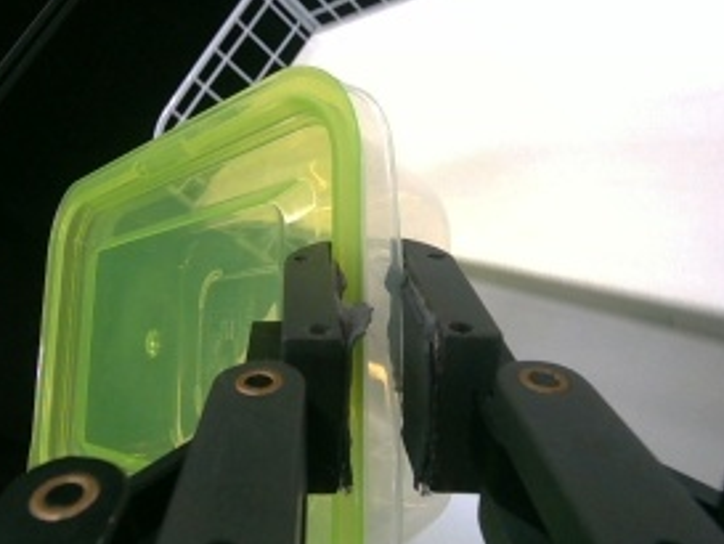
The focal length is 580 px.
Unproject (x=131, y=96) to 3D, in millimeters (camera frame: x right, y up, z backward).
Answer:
(-479, 363, -1150)

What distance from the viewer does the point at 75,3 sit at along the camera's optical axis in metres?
1.028

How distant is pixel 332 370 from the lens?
0.250 ft

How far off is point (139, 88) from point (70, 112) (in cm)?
14.9

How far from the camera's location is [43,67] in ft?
3.381

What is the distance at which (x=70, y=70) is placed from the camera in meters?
1.062

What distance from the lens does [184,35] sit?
3.899 feet

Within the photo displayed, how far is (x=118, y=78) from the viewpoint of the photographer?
3.687ft

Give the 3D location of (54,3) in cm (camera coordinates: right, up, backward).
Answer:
(-57.0, 49.7, -100.7)

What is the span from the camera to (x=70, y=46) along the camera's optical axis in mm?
1051

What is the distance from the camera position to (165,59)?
1.176 metres

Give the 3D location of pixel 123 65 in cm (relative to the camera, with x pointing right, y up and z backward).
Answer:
(-48.6, 42.1, -112.2)

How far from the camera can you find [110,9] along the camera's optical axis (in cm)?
108.1
